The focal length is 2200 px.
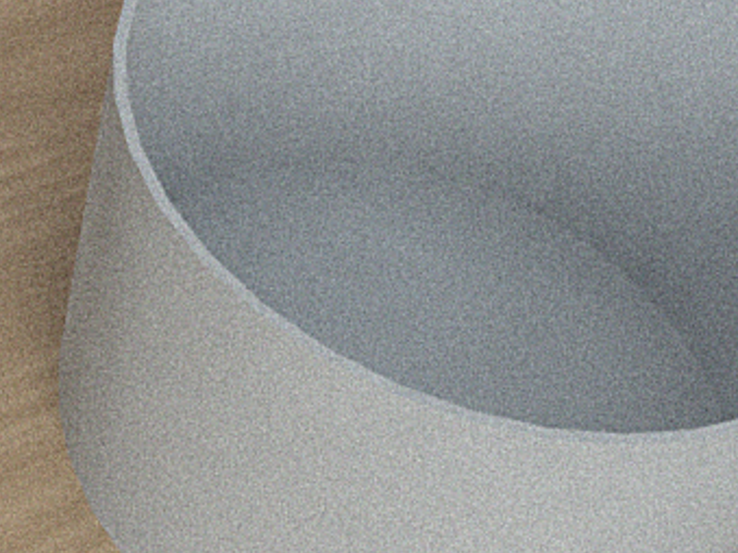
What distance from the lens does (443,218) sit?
0.664 metres

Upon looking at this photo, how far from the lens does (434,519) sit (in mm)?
487

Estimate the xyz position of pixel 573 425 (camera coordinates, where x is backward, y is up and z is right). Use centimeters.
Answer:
(-62.0, -4.2, 5.7)

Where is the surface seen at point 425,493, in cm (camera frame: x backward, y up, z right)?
(-48.2, -4.7, 1.2)

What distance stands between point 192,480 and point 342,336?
0.375 feet

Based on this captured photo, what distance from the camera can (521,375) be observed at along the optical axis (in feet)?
2.060

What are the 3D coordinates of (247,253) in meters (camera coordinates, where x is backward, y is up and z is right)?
(-0.634, 0.007, -0.035)

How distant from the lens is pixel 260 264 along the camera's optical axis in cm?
63.3

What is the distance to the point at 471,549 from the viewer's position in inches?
19.47

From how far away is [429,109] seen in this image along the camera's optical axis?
25.91 inches

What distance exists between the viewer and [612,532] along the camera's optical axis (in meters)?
0.495

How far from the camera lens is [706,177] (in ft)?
2.060

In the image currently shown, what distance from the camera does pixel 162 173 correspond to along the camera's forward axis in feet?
2.045
